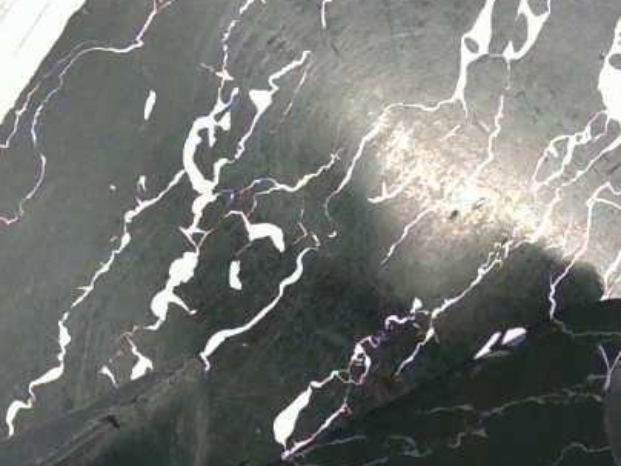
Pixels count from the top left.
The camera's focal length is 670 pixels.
* **the surface at (395, 102) distance from lens (cm):** 25.7
* **the surface at (365, 300) distance from lens (cm):** 26.9
* **the surface at (437, 300) distance from lens (cm):** 27.0
* **the surface at (377, 249) distance from lens (cm):** 26.6
* **the surface at (226, 20) distance from lens (cm):** 25.1
* **the surface at (363, 91) distance from lens (cm):** 25.6
* **the surface at (56, 442) range from camera (cm):** 9.4
* **3D distance between the surface at (363, 91) and the surface at (437, 300) (cm):** 8.8
